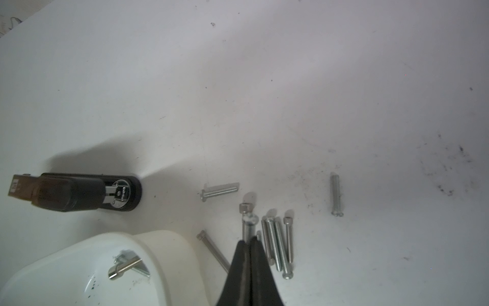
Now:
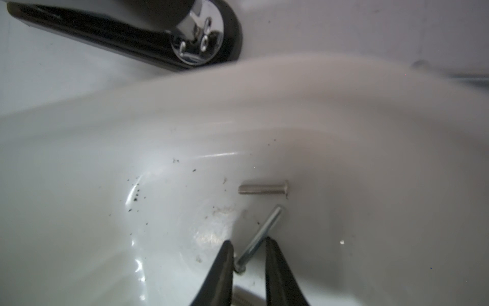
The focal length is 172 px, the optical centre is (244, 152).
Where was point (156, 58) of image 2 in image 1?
[104, 206]
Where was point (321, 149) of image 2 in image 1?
[179, 234]
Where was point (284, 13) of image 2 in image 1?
[157, 176]
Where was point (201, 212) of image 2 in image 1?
[128, 286]
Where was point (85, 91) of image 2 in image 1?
[70, 227]
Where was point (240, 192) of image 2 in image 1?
[146, 267]
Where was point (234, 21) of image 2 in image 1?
[135, 186]
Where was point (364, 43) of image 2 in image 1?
[187, 183]
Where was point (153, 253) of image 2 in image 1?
out of view
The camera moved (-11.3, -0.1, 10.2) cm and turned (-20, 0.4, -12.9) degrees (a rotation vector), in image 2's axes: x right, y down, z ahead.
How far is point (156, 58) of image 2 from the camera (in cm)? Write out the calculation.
In image 1: (104, 206)
Lens distortion: small, but non-square pixels can throw off triangulation
Depth by eye ≈ 9.1 cm
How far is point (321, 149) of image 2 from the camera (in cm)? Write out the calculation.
In image 1: (179, 234)
Lens distortion: small, but non-square pixels can throw off triangulation
Depth by eye ≈ 8.4 cm
